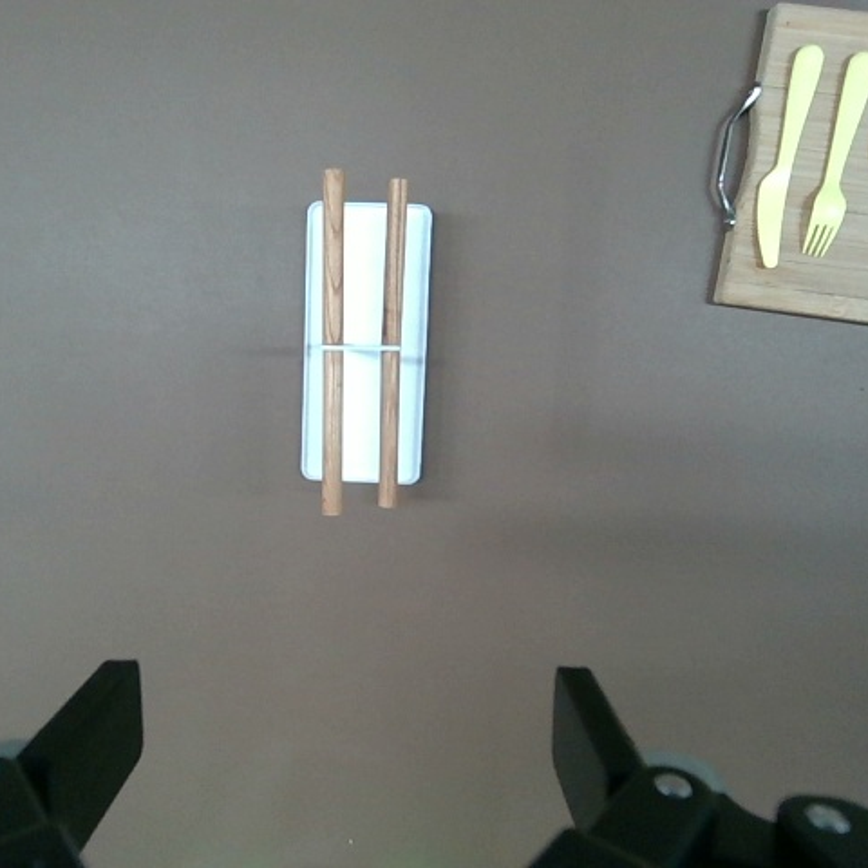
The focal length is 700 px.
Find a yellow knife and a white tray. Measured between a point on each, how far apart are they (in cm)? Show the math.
Yellow knife: at (807, 62), depth ≈ 55.9 cm
White tray: at (364, 217), depth ≈ 58.6 cm
Offset across the image ≈ 37.7 cm
Depth offset = 58.6 − 55.9 = 2.7 cm
Straight-line distance = √(offset across the image² + depth offset²) = √(37.7² + 2.7²) = 37.8 cm
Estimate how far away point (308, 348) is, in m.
0.61
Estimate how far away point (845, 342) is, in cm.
60.6
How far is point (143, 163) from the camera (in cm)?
59.7
